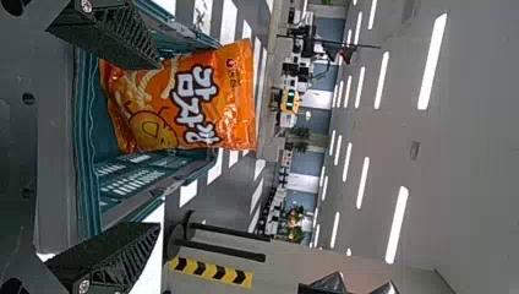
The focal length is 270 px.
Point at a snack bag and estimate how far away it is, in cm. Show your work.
Position in the image: (180, 105)
Edge pixels: (109, 107), (252, 94)
Span in the image = √((252 − 109)² + (107 − 94)²) = 144 px
Actual span ≈ 21.6 cm
Depth = focal length × actual span ÷ span in the image = 270 × 21.6 ÷ 144 = 40.5 cm
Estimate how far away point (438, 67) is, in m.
3.412
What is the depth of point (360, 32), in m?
8.959
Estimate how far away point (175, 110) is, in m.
0.383
